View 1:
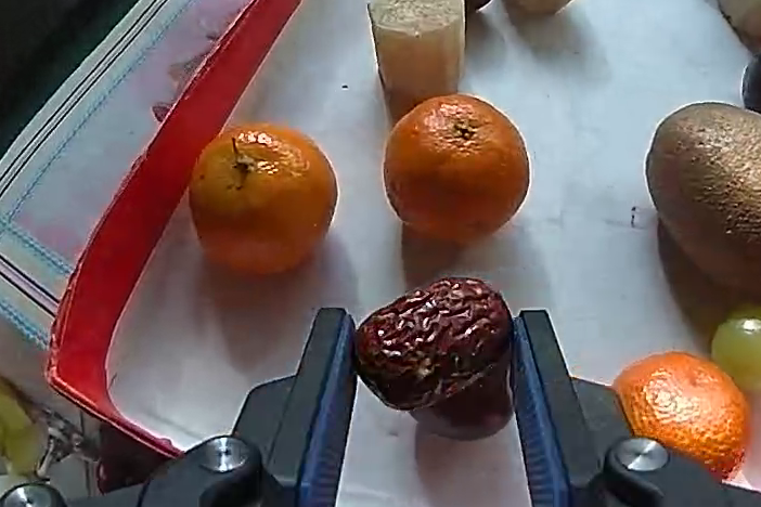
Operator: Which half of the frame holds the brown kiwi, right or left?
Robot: right
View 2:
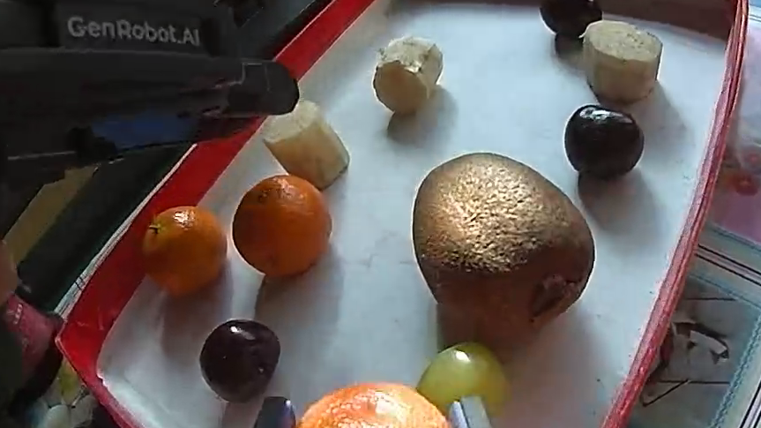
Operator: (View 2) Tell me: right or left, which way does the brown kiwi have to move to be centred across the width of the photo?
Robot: left
